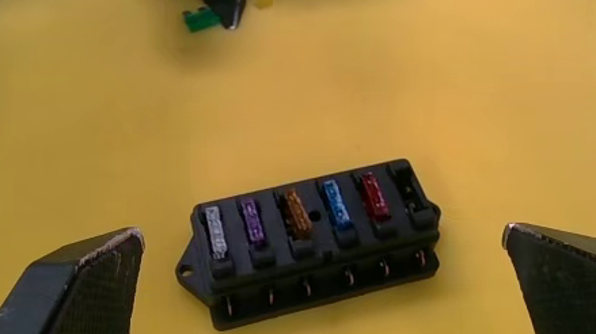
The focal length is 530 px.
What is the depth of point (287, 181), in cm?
24.6
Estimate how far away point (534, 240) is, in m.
0.095
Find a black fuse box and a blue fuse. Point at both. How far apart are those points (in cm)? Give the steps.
Black fuse box: at (308, 243), depth ≈ 19.0 cm
Blue fuse: at (338, 212), depth ≈ 19.6 cm
Offset in the image plane ≈ 1.6 cm
Depth offset = 19.6 - 19.0 = 0.6 cm
Distance = √(offset in the image plane² + depth offset²) = √(1.6² + 0.6²) = 1.7 cm
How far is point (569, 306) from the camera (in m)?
0.083
